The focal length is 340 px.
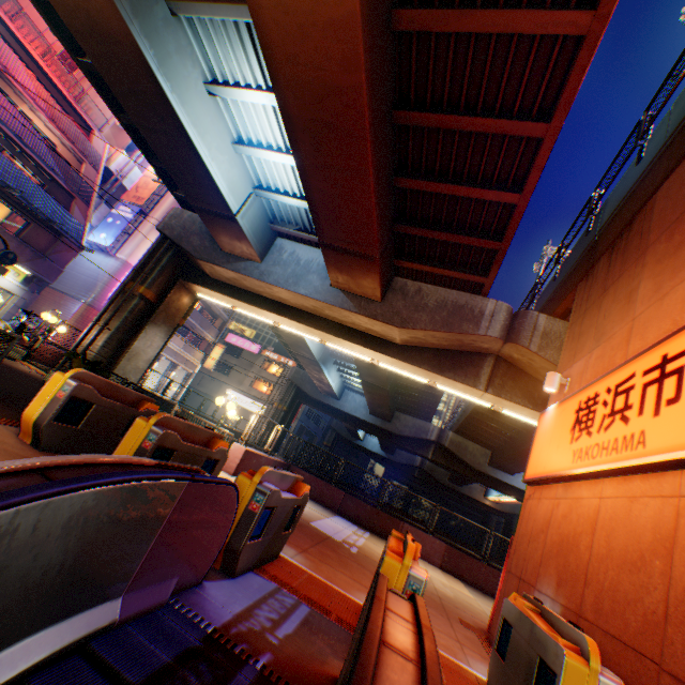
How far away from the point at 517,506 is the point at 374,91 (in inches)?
2303

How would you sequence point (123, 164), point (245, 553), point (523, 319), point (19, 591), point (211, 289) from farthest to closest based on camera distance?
point (123, 164), point (211, 289), point (523, 319), point (245, 553), point (19, 591)

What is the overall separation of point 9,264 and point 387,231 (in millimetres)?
12653

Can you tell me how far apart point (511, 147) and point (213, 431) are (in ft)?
28.9

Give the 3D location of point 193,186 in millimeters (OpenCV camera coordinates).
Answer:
(-5071, -5289, 11633)

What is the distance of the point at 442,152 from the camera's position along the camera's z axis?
8.52 metres

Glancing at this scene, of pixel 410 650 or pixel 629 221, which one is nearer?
pixel 410 650

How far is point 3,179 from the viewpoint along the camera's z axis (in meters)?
19.1

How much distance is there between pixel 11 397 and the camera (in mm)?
7039

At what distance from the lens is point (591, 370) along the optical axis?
259 inches

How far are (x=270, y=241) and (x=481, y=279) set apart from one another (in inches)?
337

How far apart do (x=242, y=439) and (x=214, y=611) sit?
876cm

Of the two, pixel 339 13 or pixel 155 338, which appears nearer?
pixel 339 13

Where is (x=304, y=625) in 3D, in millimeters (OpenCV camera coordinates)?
(-406, 3022, 3656)

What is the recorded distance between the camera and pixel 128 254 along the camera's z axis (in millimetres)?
28359

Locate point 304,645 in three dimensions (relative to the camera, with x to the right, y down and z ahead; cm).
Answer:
(-36, 288, 325)

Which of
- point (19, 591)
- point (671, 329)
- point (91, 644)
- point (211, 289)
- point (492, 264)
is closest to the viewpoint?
point (19, 591)

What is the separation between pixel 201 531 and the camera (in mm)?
3115

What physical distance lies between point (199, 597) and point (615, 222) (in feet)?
36.7

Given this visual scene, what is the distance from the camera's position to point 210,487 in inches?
118

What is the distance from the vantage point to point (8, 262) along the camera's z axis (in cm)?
1145

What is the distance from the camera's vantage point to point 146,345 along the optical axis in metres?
15.9

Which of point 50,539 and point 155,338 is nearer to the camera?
point 50,539
